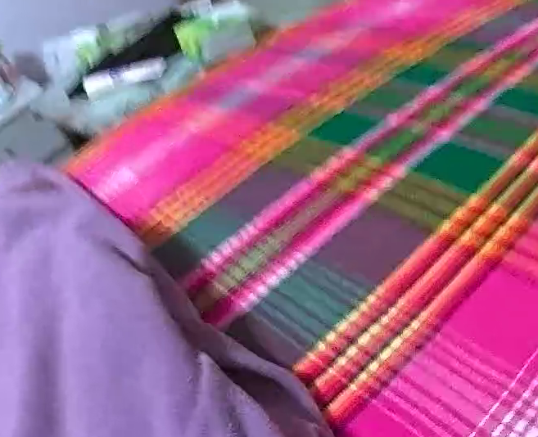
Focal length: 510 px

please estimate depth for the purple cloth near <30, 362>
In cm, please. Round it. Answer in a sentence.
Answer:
Looking through the camera, the purple cloth near <30, 362> is about 18 cm away.
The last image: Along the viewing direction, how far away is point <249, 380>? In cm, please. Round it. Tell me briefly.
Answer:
The depth of point <249, 380> is 16 cm.
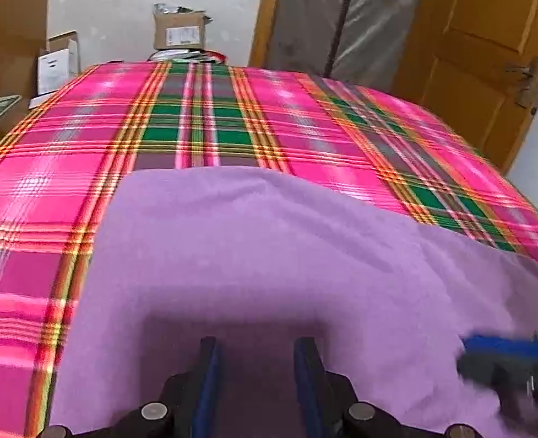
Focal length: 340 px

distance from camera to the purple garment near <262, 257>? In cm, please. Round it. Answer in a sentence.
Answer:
Relative to the camera, the purple garment near <262, 257> sits at a depth of 16 cm.
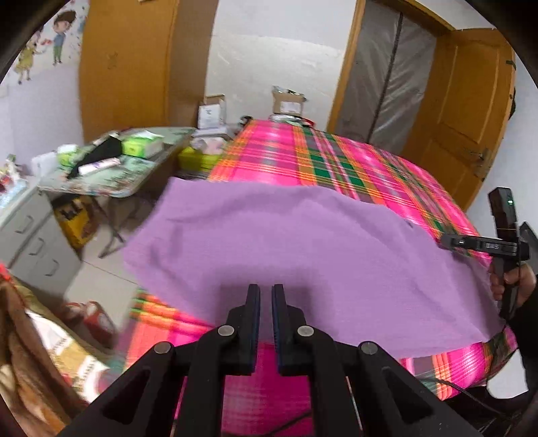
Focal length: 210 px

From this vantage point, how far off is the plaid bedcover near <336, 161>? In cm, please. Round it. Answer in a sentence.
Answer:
Along the camera's viewing axis, the plaid bedcover near <336, 161> is 45 cm out.
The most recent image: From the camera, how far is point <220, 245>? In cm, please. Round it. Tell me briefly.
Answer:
Point <220, 245> sits 19 cm from the camera.
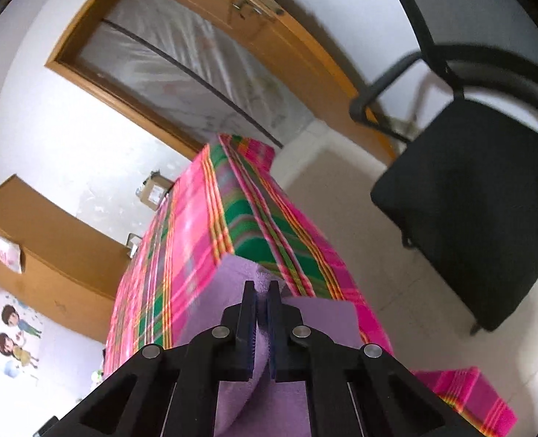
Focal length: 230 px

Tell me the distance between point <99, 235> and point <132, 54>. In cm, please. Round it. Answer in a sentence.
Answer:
The vector from point <99, 235> to point <132, 54> has a length of 145 cm.
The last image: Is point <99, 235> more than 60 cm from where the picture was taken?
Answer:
yes
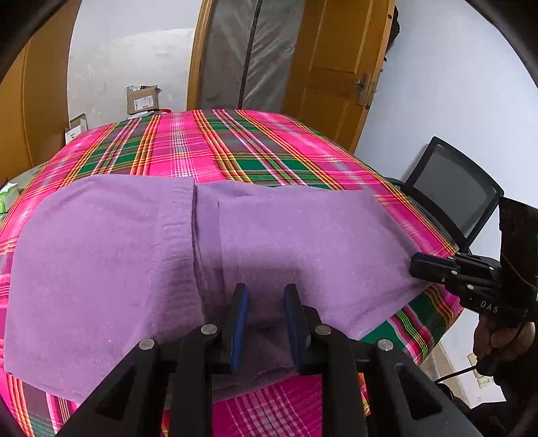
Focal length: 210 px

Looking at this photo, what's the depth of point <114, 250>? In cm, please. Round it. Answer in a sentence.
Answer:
The estimated depth of point <114, 250> from the camera is 11 cm.
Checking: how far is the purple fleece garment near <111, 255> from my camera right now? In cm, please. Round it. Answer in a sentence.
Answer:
The scene depth at the purple fleece garment near <111, 255> is 11 cm.
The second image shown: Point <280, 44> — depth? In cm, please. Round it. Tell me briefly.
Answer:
In camera coordinates, point <280, 44> has a depth of 161 cm.
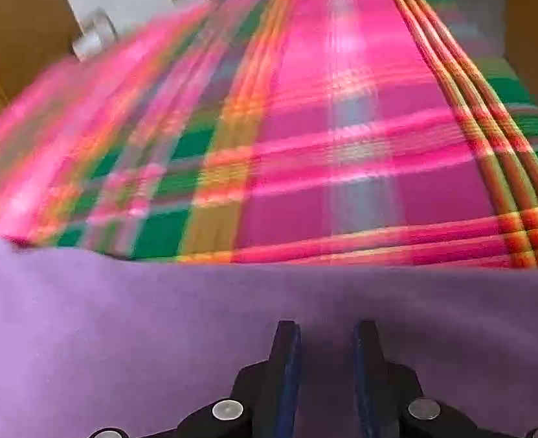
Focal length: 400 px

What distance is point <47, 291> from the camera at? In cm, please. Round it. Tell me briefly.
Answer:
The scene depth at point <47, 291> is 19 cm.
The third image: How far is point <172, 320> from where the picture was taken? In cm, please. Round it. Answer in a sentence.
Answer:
From where the picture was taken, point <172, 320> is about 15 cm away.
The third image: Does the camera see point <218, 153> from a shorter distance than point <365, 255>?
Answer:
no
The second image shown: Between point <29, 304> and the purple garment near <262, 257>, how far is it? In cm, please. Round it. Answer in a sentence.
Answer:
A straight line from the purple garment near <262, 257> to point <29, 304> would be 13 cm long.
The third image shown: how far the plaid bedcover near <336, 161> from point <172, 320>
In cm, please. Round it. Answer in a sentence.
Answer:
The Euclidean distance from the plaid bedcover near <336, 161> to point <172, 320> measures 46 cm.
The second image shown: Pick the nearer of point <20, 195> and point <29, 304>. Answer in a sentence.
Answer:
Between point <20, 195> and point <29, 304>, the one closer to the camera is point <29, 304>.
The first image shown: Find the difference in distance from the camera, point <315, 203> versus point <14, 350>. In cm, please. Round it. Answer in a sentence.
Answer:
From the viewpoint, point <315, 203> is farther than point <14, 350> by approximately 4 cm.
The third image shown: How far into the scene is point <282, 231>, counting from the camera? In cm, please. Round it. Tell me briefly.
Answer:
Point <282, 231> is at a depth of 21 cm.
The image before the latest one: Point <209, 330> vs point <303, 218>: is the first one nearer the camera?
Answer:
yes
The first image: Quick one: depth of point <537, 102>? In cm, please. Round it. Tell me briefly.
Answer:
The photo places point <537, 102> at a depth of 26 cm.
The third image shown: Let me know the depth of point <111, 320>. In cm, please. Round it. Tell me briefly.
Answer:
The range from the camera to point <111, 320> is 68 cm.
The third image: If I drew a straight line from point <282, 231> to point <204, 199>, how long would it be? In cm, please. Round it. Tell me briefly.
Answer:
The distance separating point <282, 231> and point <204, 199> is roughly 9 cm.
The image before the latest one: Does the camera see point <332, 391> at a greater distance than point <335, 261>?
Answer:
no
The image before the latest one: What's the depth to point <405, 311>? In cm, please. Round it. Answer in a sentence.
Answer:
The distance from the camera to point <405, 311> comes out to 15 cm.
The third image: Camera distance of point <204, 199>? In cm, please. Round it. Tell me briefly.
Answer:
The camera is separated from point <204, 199> by 22 cm.
